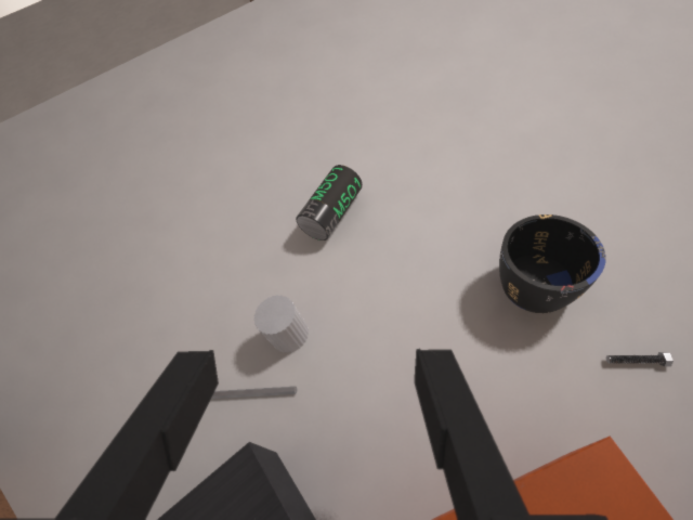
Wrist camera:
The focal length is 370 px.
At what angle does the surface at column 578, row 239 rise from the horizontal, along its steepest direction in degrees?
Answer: 87 degrees
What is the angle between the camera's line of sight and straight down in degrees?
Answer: 36 degrees
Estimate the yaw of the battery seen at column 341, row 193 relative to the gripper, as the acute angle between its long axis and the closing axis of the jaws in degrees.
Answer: 61 degrees
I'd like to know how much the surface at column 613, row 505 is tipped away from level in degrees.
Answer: 0 degrees
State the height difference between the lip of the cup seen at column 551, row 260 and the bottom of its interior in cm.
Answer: 3 centimetres
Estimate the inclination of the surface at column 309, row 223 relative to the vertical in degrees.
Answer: 1 degree
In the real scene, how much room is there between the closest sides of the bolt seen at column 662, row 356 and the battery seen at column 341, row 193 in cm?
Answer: 17 centimetres
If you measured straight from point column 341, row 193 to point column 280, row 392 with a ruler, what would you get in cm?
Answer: 13 centimetres
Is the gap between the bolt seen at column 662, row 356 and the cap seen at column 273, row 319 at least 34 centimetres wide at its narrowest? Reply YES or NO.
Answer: NO
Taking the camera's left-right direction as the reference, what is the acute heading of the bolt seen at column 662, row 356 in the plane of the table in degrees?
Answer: 3 degrees
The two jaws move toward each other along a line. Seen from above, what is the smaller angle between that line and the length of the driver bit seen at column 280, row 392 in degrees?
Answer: 0 degrees
